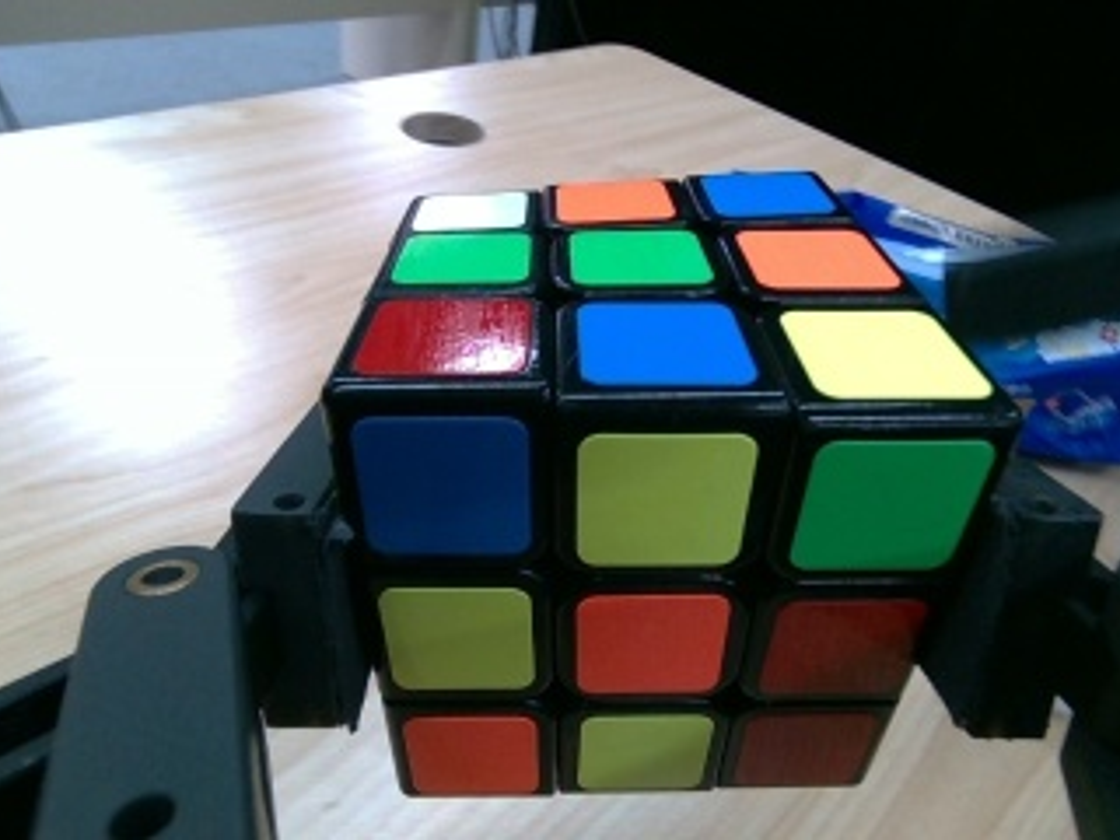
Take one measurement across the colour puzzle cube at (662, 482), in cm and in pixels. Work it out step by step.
Actual span ≈ 5.8 cm
Opposite edges: (340, 491), (997, 473)
Span in pixels = √((997 − 340)² + (491 − 473)²) = 657 px
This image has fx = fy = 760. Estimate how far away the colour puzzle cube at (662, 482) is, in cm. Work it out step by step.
Distance from the camera = focal length × actual span / span in pixels = 760 × 5.8 / 657 = 6.7 cm
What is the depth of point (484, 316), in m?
0.072
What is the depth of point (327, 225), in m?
0.351
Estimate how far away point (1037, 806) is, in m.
0.191
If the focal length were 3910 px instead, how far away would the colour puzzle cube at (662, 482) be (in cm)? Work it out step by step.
Distance from the camera = focal length × actual span / span in pixels = 3910 × 5.8 / 657 = 34.5 cm
